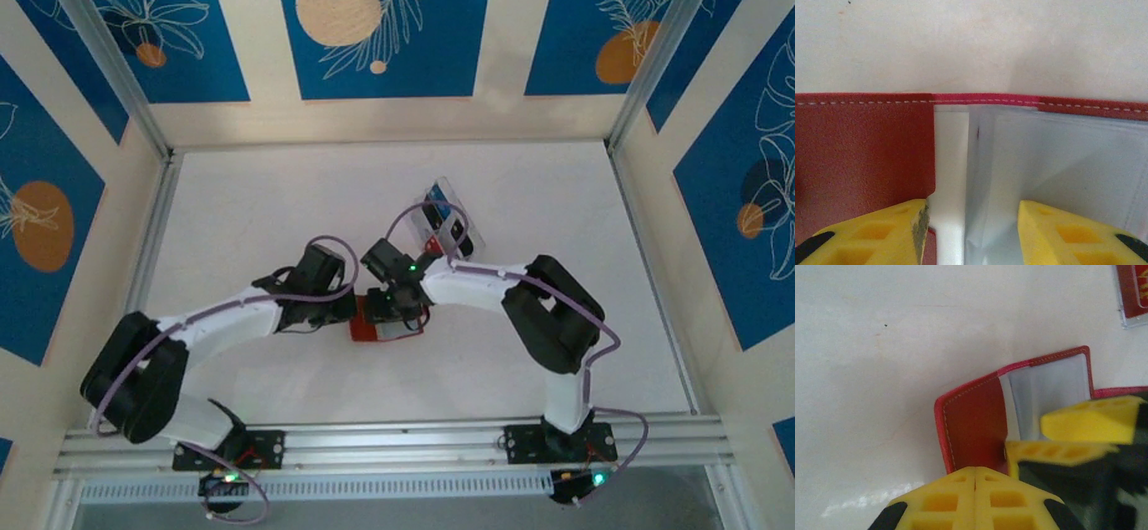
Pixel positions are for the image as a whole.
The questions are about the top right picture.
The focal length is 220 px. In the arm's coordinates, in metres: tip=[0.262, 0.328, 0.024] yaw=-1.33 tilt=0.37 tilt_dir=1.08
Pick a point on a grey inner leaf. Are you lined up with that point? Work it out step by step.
Grey inner leaf: at (1059, 159)
Spot straight below the gripper: (979, 198)
Gap right in the picture ≈ 0.034 m
Gap up in the picture ≈ 0.024 m
Picture right, in the arm's axes = (cos(yaw), sin(yaw)) = (cos(-1.33), sin(-1.33)) = (0.238, -0.971)
Picture up, in the arm's axes = (-sin(yaw), cos(yaw)) = (0.971, 0.238)
Move = gap right · picture right + gap up · picture up = 0.034 · (0.238, -0.971) + 0.024 · (0.971, 0.238) = (0.031, -0.027) m
Goal = tip + move = (0.262, 0.328) + (0.031, -0.027) = (0.293, 0.301) m
Length of the move = √(0.031² + (-0.027)²) = 0.041 m
Lined up (within 0.02 m)? 0.041 ≥ 0.02, so no
